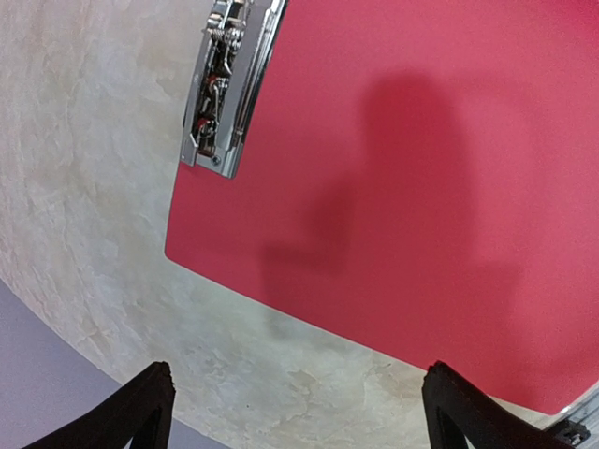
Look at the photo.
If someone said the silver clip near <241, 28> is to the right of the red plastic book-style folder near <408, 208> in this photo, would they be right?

no

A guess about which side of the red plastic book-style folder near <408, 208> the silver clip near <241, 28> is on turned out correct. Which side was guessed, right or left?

left

